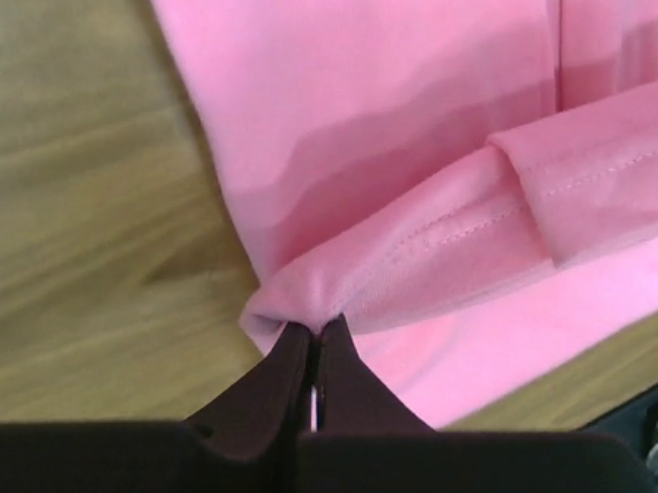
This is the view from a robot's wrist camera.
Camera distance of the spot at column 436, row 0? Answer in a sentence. It's 15.4 cm away.
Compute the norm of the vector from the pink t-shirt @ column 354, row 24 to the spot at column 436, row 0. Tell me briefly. Somewhere around 2.5 cm.
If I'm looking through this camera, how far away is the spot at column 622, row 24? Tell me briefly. Looks like 18.0 cm.
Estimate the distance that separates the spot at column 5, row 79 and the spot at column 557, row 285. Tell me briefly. Just about 18.5 cm.
